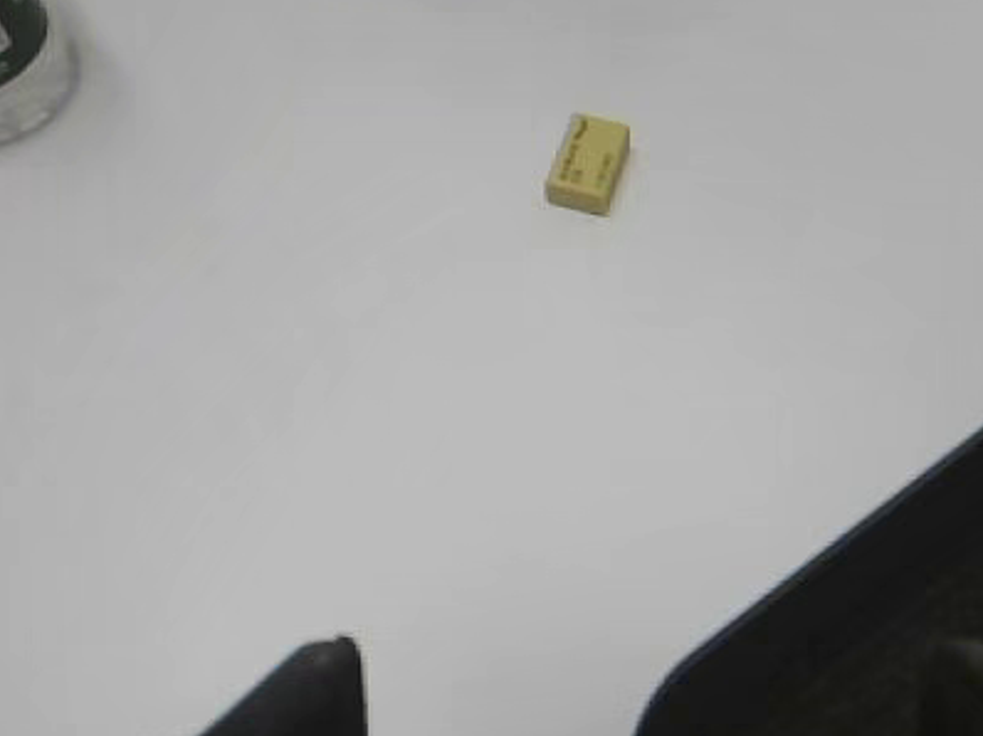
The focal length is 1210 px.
<question>How wide is the small yellow rectangular eraser, for grasping purposes in inches? Reply in plain English.</question>
<answer>It's about 0.8 inches across.</answer>
<question>How big is the small yellow rectangular eraser along its longest side in inches? Reply in plain English.</question>
<answer>I'd guess 1.3 inches.</answer>
